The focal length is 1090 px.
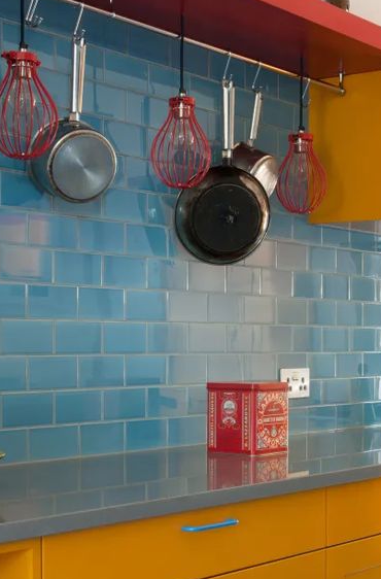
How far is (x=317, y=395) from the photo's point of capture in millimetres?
3350

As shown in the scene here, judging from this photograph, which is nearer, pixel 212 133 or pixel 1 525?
pixel 1 525

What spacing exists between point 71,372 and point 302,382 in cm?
94

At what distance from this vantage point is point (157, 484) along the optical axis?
2.10 m

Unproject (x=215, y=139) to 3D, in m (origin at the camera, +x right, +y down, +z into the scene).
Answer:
(0.07, -0.41, 3.01)

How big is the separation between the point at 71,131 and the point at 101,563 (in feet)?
3.50

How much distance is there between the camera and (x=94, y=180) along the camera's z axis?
257cm

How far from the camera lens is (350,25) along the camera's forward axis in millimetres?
2848

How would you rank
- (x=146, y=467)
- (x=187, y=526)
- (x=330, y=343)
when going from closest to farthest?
(x=187, y=526) < (x=146, y=467) < (x=330, y=343)

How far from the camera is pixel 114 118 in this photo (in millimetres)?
2706

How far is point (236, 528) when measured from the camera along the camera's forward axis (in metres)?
2.08

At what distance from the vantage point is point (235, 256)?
294 cm

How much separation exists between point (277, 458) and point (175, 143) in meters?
0.85

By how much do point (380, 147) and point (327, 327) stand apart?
0.58 meters

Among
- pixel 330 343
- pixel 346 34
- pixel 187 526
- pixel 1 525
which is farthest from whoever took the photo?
pixel 330 343

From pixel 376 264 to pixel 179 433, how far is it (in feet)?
3.60

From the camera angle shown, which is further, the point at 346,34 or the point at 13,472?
the point at 346,34

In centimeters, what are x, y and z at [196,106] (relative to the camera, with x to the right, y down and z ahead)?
(2, -48, 296)

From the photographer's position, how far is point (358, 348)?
3.52m

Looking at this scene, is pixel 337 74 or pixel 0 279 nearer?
pixel 0 279

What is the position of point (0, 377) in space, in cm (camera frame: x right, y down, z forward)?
(-42, 19, 241)

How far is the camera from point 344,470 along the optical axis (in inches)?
92.8

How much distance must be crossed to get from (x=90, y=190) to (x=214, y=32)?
57 centimetres
